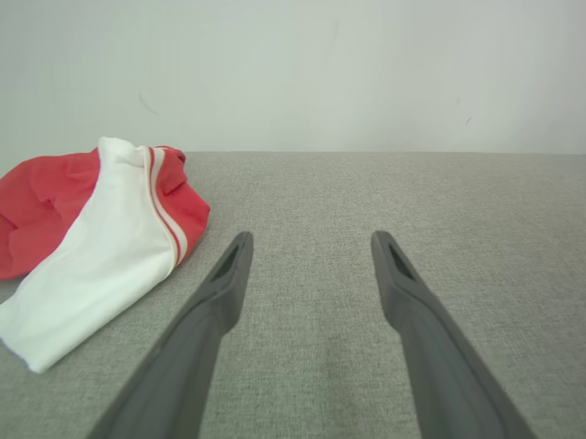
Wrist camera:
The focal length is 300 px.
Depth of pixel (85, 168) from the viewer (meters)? The depth is 0.252m.
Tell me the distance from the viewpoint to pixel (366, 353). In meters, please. It's 0.146m away.
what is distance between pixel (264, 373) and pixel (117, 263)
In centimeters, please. That's roughly 10.0cm.
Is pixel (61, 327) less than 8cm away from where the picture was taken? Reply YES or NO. NO
